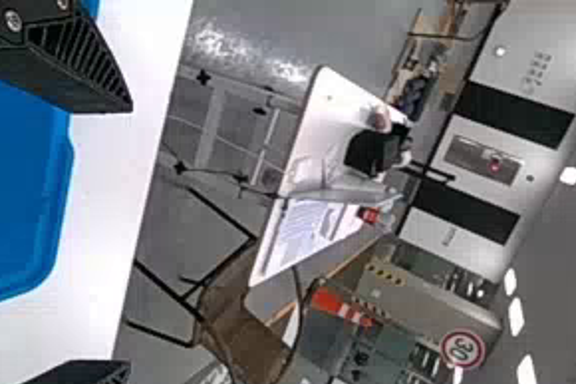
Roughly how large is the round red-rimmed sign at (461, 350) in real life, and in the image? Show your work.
True size ≈ 44.1 cm
Edge pixels: (441, 350), (485, 350)
Apparent size = 485 - 441 = 44 px
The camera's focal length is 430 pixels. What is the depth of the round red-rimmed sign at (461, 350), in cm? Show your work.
Distance = focal length × true size / apparent size = 430 × 44.1 / 44 = 431.0 cm
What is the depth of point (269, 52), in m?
2.098
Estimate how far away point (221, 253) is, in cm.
259.8
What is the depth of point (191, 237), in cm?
224.6
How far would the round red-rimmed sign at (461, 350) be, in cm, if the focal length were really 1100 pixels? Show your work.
Distance = focal length × true size / apparent size = 1100 × 44.1 / 44 = 1102.5 cm
